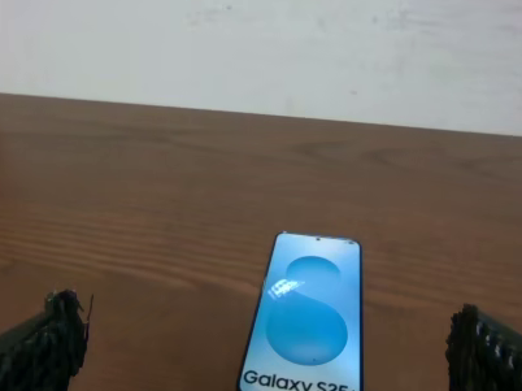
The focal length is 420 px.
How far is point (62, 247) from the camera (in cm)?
35.7
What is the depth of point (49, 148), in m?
0.508
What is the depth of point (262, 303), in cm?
30.3
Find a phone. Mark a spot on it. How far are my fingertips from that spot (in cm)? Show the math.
Where the fingertips would meet: pixel (262, 332), depth: about 9.5 cm
Phone: pixel (299, 377), depth: about 25.2 cm
Ahead = object depth - fingertip depth = 25.2 - 9.5 = 15.7 cm
Right of the fingertips: about 2.0 cm
Down from the fingertips: about 8.2 cm
Distance = sqrt(ahead^2 + right^2 + down^2) = sqrt(15.7^2 + 2.0^2 + 8.2^2) = 17.8 cm
